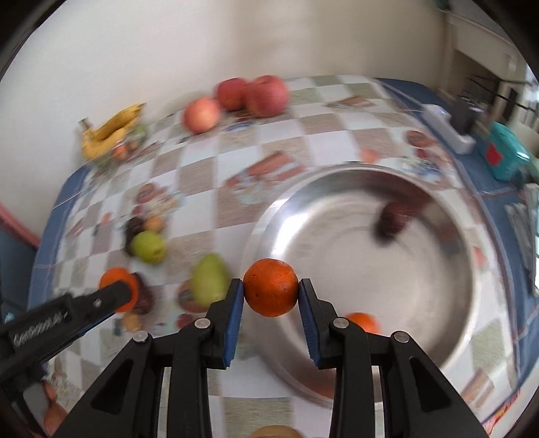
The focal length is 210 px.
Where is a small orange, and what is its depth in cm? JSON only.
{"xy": [270, 282], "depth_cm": 11.8}
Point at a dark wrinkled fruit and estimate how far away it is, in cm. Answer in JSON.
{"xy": [395, 215], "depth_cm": 17.4}
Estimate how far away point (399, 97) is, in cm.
31.0
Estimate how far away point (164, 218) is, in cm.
26.4
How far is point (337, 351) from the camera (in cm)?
6.6
